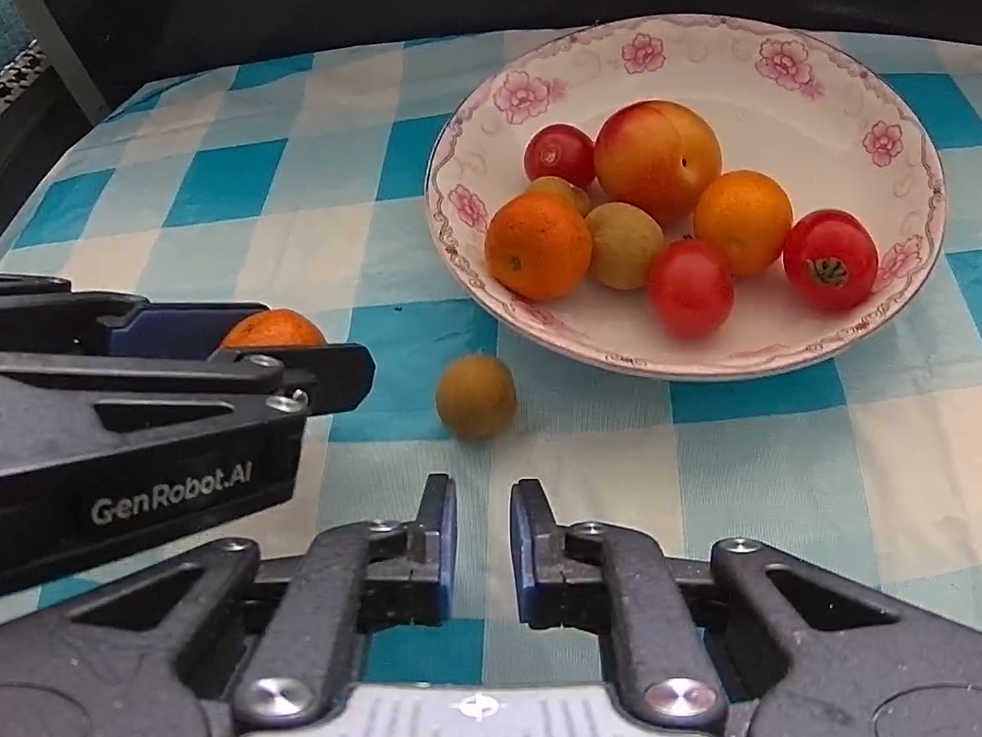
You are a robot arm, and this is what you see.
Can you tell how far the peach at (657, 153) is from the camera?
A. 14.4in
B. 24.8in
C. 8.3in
C.
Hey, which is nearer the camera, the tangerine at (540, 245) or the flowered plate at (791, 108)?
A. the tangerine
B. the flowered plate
A.
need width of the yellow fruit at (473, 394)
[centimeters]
2.4cm
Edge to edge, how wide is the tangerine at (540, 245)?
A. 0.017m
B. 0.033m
B.
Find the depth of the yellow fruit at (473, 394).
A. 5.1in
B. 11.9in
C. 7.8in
C.
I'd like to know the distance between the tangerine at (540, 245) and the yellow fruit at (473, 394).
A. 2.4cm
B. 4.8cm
B.
